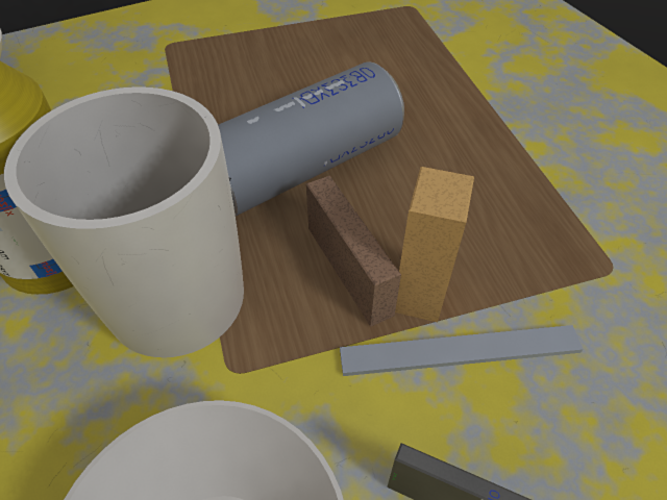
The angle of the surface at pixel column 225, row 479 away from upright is 35°.
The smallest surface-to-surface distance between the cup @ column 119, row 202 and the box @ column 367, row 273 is 4.7 cm.
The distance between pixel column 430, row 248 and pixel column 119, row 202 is 16.1 cm.
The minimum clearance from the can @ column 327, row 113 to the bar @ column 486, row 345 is 10.1 cm.
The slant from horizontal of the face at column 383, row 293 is 90°.
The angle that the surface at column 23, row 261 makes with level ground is 90°.
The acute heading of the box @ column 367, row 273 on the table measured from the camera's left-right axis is 63°.
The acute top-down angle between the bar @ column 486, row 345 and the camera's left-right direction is 6°.
